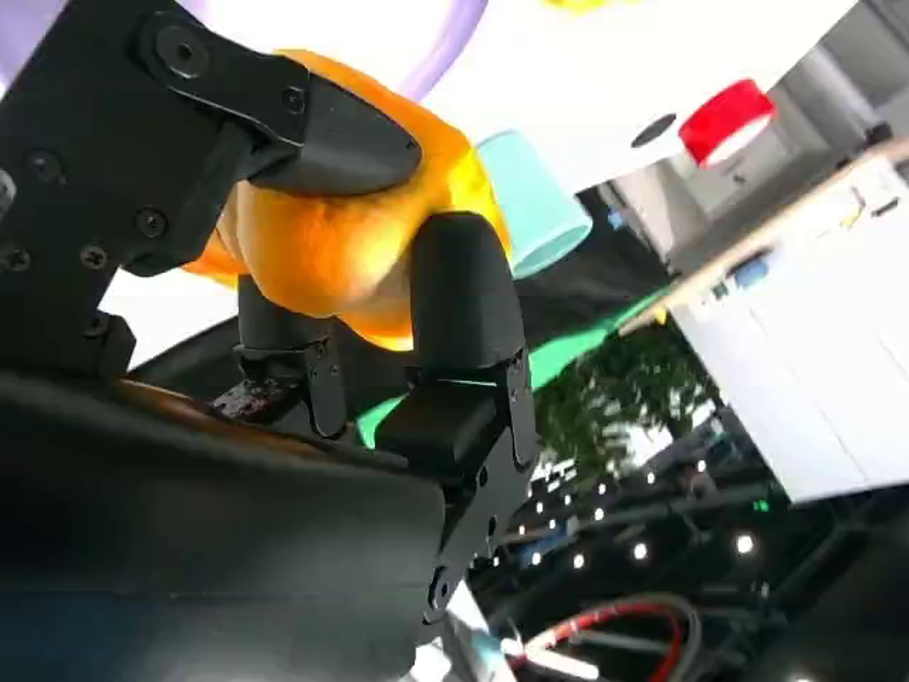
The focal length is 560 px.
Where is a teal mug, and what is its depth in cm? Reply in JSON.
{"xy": [533, 206], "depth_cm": 41.7}
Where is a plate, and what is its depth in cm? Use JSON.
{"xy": [448, 49], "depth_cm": 27.7}
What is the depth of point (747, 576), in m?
3.859
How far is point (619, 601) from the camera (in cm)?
433.5
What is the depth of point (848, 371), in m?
2.297
